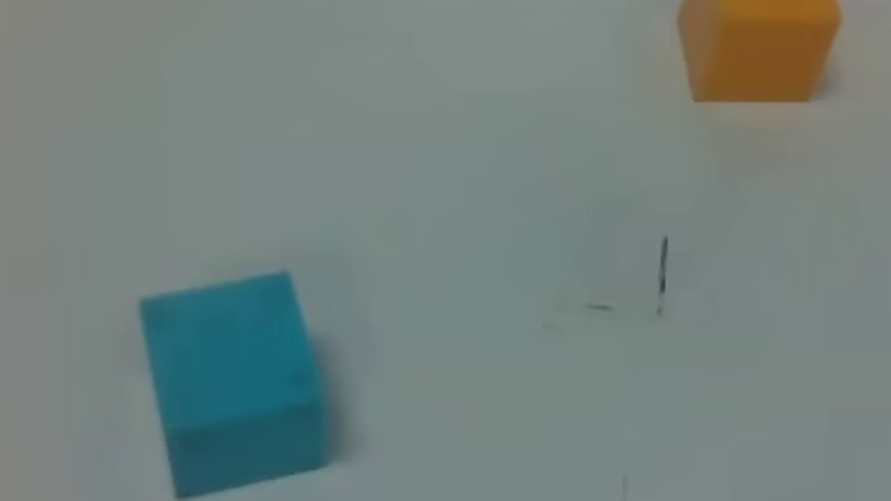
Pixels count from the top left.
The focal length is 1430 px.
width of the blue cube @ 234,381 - 41 mm
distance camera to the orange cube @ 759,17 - 450 mm
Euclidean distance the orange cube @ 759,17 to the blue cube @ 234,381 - 205 mm
